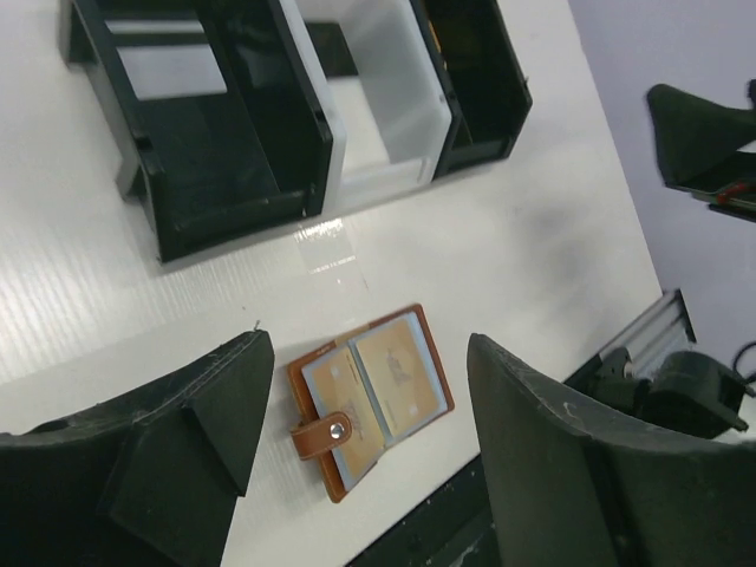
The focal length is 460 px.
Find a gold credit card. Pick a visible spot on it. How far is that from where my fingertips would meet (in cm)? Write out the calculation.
Where the fingertips would meet: pixel (368, 338), depth ≈ 15.0 cm
Gold credit card: pixel (405, 389), depth ≈ 38.9 cm
Forward = object depth - fingertip depth = 38.9 - 15.0 = 23.9 cm
Right of the fingertips ≈ 2.4 cm
Down from the fingertips ≈ 6.9 cm
Distance = √(forward² + right² + down²) = √(23.9² + 2.4² + 6.9²) = 25.0 cm
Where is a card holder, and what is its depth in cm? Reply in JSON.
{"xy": [315, 436], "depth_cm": 29.8}
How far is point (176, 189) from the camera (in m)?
0.313
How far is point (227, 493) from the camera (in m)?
0.108
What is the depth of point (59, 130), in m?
0.283
